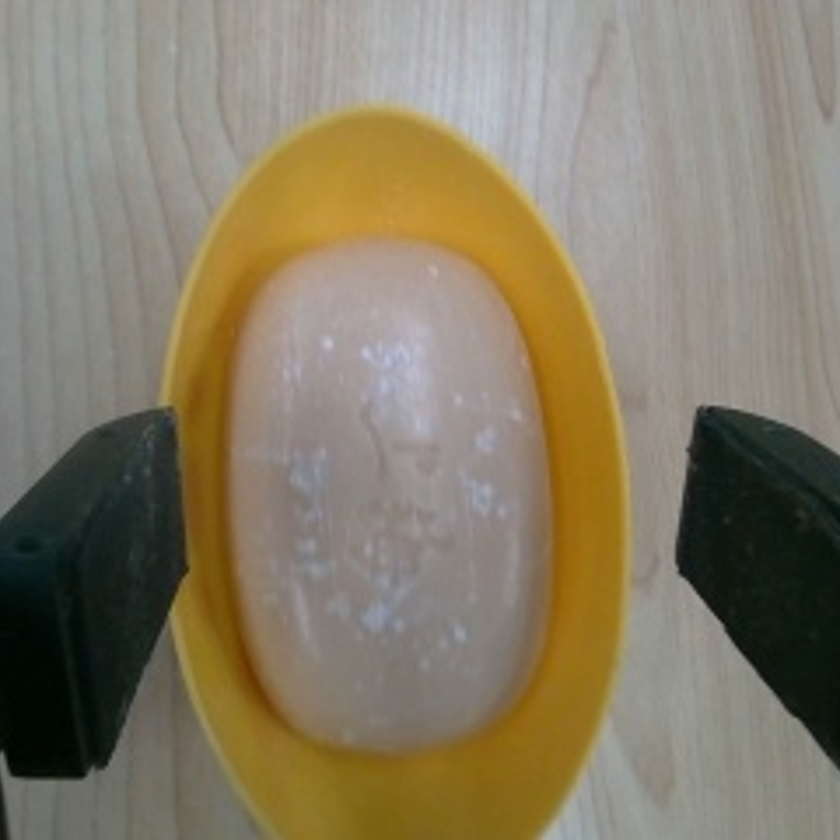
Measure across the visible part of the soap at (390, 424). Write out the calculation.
True size ~ 8.7 cm
Edges: (390, 239), (390, 750)
Apparent size = 750 - 239 = 511 px
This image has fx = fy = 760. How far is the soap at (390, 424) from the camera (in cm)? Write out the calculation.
Depth = focal length * true size / apparent size = 760 * 8.7 / 511 = 12.9 cm
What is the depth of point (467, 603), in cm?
12.5
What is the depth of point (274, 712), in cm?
13.0
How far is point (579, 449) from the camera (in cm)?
13.2
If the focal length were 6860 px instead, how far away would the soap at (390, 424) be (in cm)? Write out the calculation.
Depth = focal length * true size / apparent size = 6860 * 8.7 / 511 = 116.8 cm
